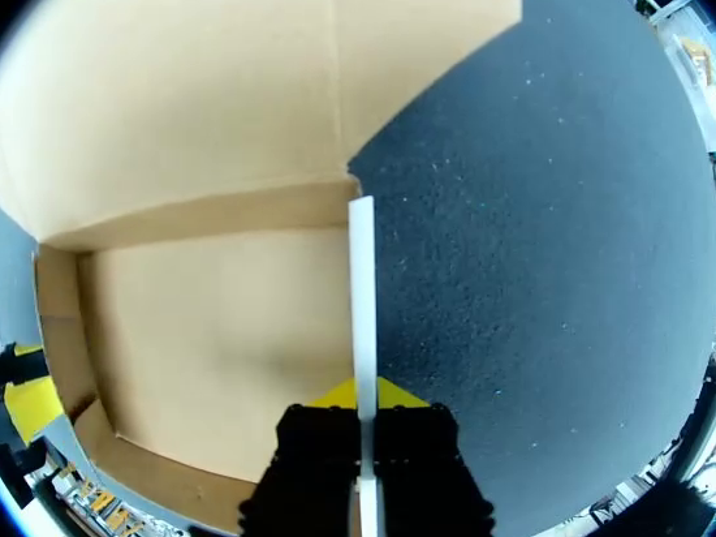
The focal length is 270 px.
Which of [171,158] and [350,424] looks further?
[171,158]

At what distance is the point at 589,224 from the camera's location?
102 mm

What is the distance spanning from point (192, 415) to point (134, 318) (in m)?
0.060

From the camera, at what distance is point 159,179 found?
9.9cm

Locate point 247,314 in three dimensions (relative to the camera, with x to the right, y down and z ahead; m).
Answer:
(-0.045, 0.019, 0.105)

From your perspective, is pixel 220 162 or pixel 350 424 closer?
pixel 350 424

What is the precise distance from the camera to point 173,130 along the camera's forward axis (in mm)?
98

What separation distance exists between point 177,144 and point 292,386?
4.84 inches

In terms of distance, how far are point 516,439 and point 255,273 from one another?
0.155 m

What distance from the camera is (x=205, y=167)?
9.9 cm

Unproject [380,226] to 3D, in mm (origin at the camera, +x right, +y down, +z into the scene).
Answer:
(9, -16, 105)

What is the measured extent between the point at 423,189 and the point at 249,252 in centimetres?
7.4

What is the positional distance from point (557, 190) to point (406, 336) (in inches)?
3.97

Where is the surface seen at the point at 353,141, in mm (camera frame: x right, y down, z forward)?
(-2, -51, 102)

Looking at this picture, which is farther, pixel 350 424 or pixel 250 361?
pixel 250 361

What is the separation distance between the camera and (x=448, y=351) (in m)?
0.107

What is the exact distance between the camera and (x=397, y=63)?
101mm

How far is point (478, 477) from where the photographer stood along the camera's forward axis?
110 mm

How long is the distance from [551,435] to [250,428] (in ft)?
0.551

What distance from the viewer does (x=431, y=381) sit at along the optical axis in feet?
0.353

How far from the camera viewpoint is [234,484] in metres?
0.111
